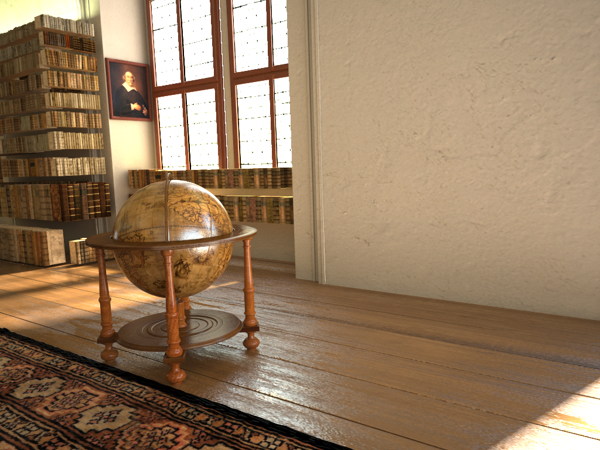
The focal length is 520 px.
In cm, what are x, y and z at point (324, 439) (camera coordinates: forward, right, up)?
(281, 13, -110)

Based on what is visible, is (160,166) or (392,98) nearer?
(392,98)

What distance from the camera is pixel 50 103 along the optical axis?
795 centimetres

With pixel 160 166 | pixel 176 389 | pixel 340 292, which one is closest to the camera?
pixel 176 389

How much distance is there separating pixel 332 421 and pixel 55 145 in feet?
22.5

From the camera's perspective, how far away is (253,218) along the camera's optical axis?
24.4 feet

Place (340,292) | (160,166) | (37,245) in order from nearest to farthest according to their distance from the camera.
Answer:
(340,292), (37,245), (160,166)

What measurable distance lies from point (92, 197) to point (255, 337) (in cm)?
545

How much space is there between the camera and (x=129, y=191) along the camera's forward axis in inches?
360

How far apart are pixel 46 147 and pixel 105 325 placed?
5.45 meters

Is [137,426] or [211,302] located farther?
[211,302]

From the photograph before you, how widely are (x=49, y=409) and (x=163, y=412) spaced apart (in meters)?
0.74

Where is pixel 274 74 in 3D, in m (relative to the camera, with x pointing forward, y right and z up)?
(7.59, -0.37, 2.36)

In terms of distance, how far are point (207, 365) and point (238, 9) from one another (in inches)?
235

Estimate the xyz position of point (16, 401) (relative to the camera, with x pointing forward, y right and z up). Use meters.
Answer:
(3.34, -1.82, -1.07)

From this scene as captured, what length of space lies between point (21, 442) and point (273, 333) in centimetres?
221

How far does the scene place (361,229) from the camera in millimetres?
6001

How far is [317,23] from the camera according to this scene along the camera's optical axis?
5.98 m

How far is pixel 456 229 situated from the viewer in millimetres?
5328

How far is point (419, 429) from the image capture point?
2875 mm

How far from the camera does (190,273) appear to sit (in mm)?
3690

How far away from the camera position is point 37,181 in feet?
30.7

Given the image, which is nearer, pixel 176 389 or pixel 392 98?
pixel 176 389
